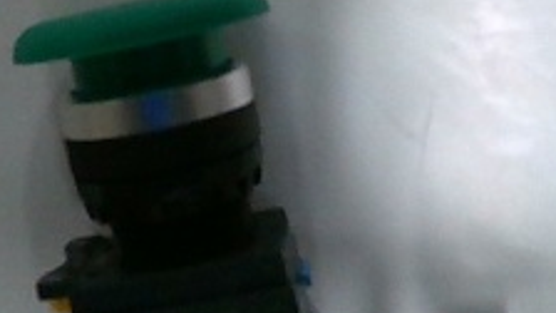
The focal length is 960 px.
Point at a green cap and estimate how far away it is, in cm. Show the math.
Location: (142, 45)
Edges: (135, 4), (151, 87)
Size in the image = sqrt((151 - 135)**2 + (87 - 4)**2) = 85 px
Physical size ~ 1.3 cm
Distance from the camera = focal length * physical size / size in the image = 960 * 1.3 / 85 = 14.7 cm
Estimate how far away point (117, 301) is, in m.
0.14
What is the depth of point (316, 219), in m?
0.18
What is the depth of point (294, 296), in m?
0.14
